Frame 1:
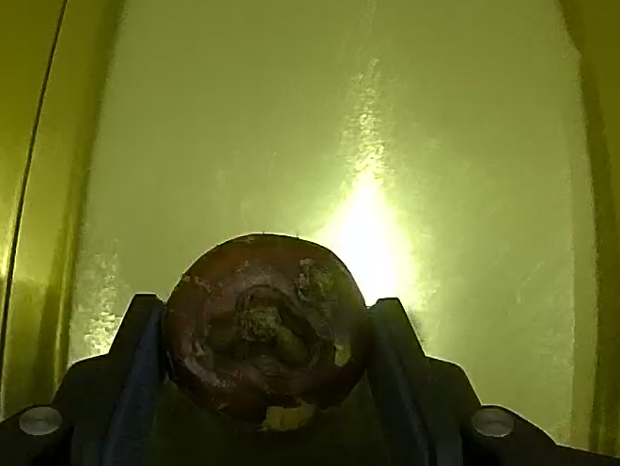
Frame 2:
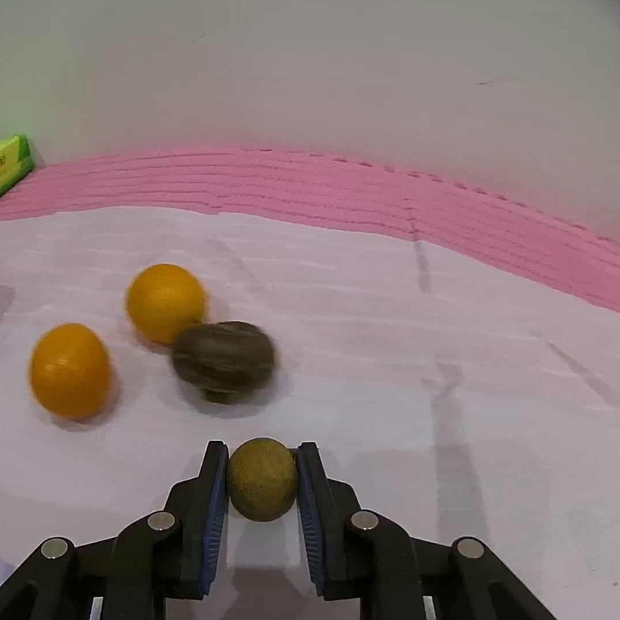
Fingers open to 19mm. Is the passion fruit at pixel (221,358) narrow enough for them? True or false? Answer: False
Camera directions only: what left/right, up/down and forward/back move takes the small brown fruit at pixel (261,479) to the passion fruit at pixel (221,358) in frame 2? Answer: 14mm to the left, 36mm up, 20mm forward
